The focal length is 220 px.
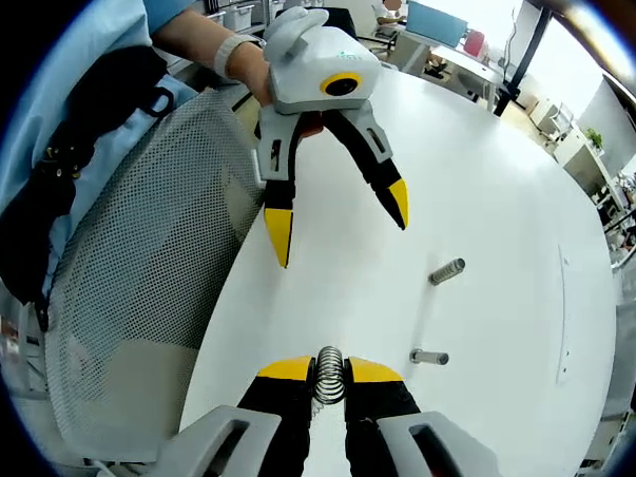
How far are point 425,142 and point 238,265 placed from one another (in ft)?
1.205

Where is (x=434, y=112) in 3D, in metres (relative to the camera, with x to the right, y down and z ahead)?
(0.265, -0.297, 0.409)

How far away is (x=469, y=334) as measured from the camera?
0.209m

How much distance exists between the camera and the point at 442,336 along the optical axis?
210mm

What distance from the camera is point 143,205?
0.179 m

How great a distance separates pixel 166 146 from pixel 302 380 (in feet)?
0.790

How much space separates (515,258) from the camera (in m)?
0.255

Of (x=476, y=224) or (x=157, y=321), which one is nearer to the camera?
(x=157, y=321)

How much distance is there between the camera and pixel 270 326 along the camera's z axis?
0.702 ft

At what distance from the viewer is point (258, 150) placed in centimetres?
15.7

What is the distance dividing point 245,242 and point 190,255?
0.230ft

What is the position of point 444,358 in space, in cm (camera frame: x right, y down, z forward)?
(10.8, 10.1, 14.9)

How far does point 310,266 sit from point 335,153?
18.0 cm

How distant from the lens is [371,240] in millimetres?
260

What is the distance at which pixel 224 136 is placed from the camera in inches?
9.07

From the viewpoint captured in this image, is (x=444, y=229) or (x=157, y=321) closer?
(x=157, y=321)

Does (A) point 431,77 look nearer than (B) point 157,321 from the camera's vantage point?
No

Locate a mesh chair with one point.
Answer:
(135, 256)

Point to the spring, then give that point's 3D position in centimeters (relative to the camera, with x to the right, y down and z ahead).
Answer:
(327,371), at (0.4, 6.4, 9.4)
